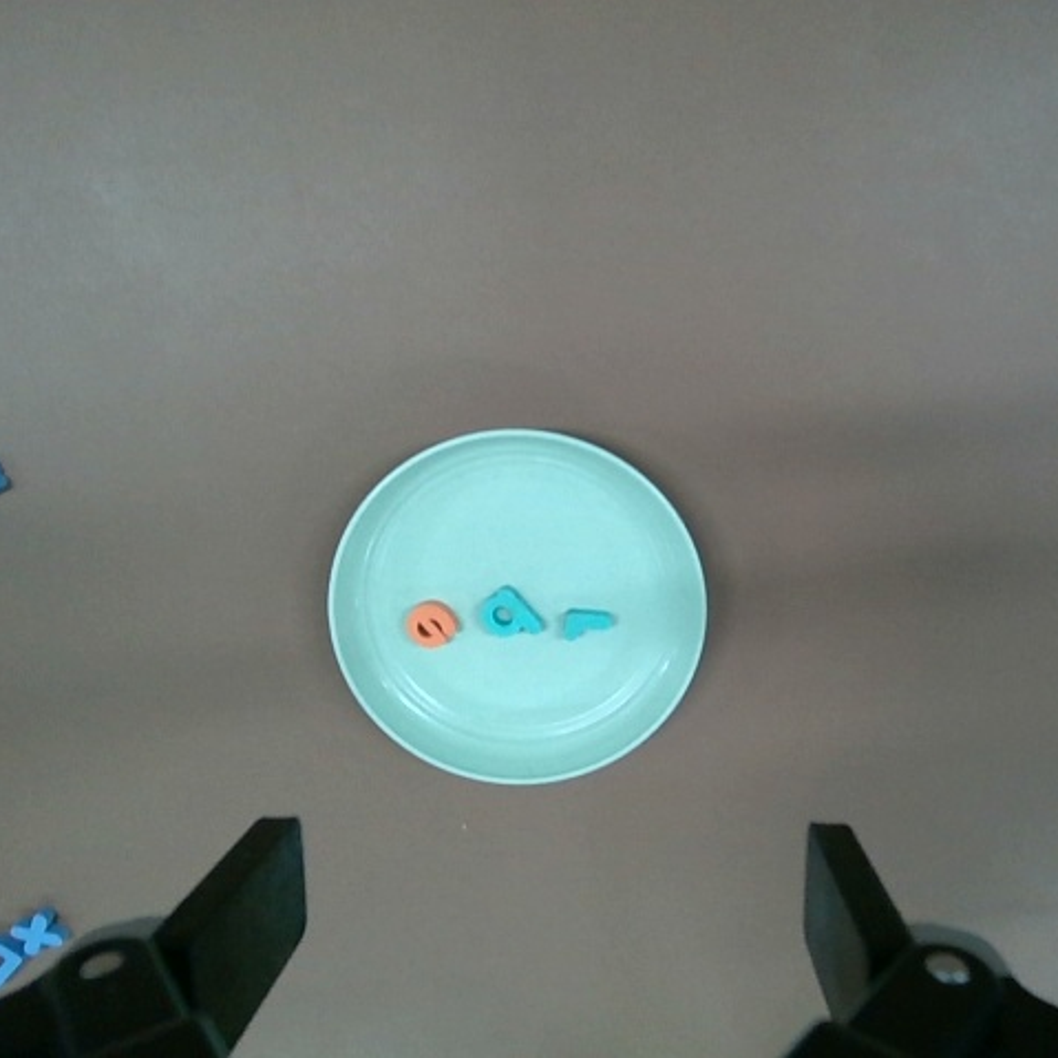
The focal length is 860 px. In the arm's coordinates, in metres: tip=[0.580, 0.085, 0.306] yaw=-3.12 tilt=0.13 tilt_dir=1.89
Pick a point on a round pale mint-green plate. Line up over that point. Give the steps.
Round pale mint-green plate: pixel (542, 515)
Where the gripper would land: (572, 511)
Error right in the image ≈ -0.016 m
Error up in the image ≈ -0.003 m
Image right, in the arm's axes = (cos(yaw), sin(yaw)) = (cos(-3.12), sin(-3.12)) = (-1.000, -0.022)
Image up, in the arm's axes = (-sin(yaw), cos(yaw)) = (0.022, -1.000)
Move = error right × image right + error up × image up = -0.016 × (-1.000, -0.022) + (-0.003) × (0.022, -1.000) = (0.016, 0.003) m
New position = tip + move = (0.580, 0.085) + (0.016, 0.003) = (0.596, 0.088) m
Length of the move = √(0.016² + 0.003²) = 0.016 m
Lined up before moving (within 0.02 m)? 0.016 < 0.02, so yes
